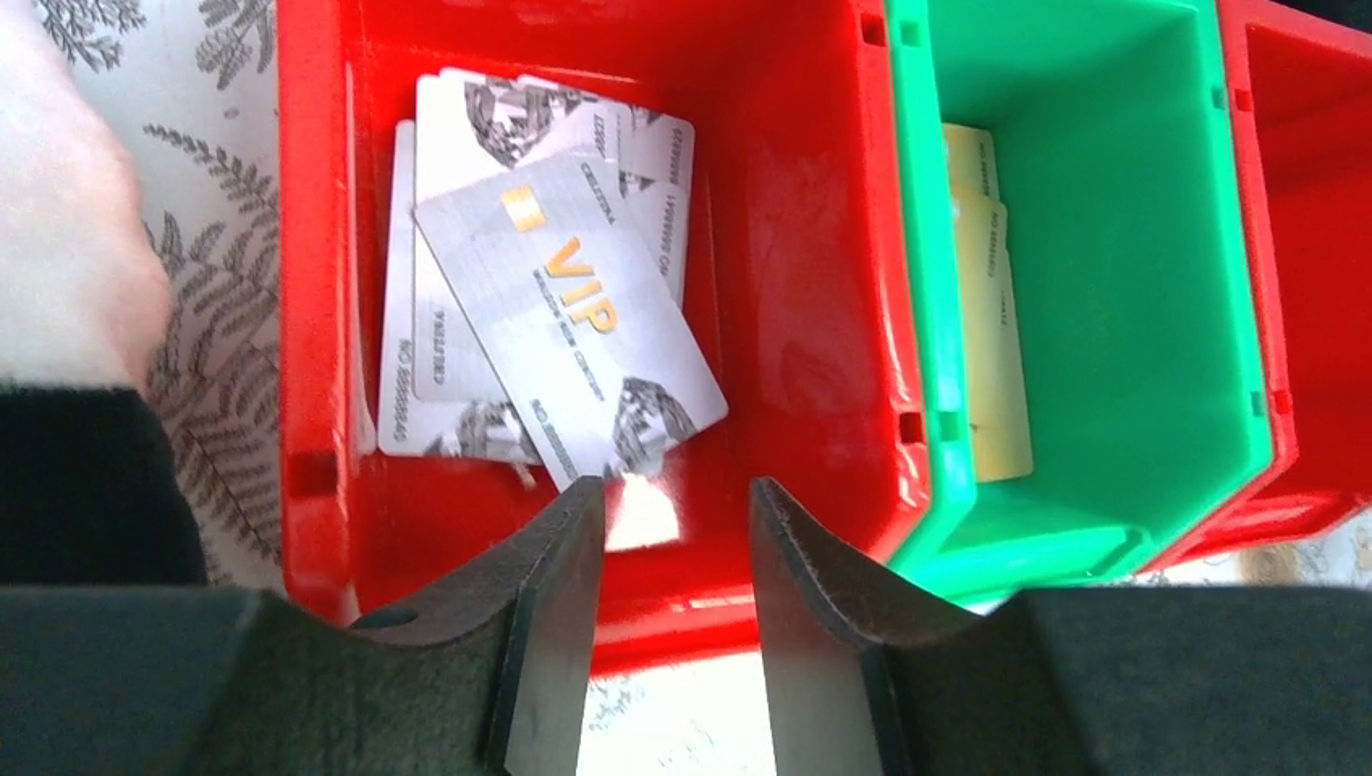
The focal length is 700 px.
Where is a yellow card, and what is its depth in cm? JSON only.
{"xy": [997, 408], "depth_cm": 24.9}
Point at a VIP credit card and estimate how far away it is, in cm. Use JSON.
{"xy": [536, 241], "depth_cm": 18.7}
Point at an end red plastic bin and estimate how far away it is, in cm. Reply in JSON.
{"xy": [769, 71], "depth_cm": 18.1}
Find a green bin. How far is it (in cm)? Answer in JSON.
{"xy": [1088, 76], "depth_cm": 22.3}
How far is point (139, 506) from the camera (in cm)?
10.6
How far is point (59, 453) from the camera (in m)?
0.096
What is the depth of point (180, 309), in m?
0.165
